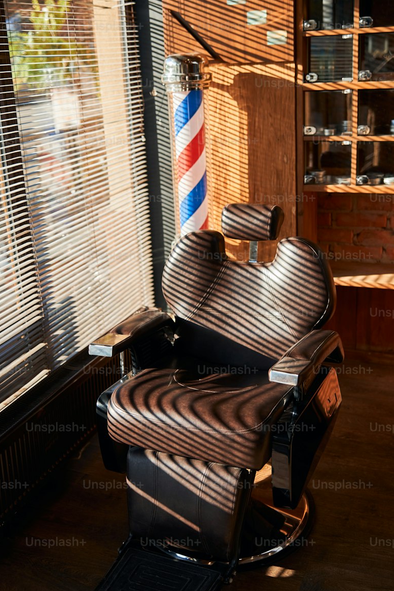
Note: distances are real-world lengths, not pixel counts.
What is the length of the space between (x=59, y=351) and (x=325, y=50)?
1869 millimetres

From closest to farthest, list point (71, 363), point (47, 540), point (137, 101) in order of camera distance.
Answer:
point (47, 540)
point (71, 363)
point (137, 101)

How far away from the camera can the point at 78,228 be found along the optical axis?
9.95 ft

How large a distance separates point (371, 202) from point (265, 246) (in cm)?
66

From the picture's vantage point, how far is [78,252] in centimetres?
304

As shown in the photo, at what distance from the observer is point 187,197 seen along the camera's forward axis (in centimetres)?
322

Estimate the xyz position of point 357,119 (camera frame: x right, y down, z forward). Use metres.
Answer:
(0.76, -0.84, 3.15)

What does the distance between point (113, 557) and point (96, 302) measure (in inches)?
49.3

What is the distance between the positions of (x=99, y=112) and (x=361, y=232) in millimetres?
1536

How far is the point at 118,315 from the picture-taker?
3.48 m

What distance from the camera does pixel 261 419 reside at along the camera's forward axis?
6.79 feet

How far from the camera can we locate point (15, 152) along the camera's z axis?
2571 millimetres

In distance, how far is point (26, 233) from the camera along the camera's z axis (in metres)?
2.66

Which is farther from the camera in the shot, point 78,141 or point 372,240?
point 372,240

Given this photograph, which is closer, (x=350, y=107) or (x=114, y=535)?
(x=114, y=535)

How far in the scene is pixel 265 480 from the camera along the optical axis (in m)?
2.75

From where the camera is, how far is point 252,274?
2616 millimetres

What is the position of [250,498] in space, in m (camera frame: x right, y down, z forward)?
(0.18, 0.68, 2.25)

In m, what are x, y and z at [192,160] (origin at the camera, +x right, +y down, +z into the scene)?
(-0.02, -0.64, 3.16)

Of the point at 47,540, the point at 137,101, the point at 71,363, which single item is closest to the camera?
the point at 47,540

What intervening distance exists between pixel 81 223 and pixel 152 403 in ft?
3.91

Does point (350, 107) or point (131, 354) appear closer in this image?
point (131, 354)

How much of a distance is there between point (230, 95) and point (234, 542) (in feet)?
6.88
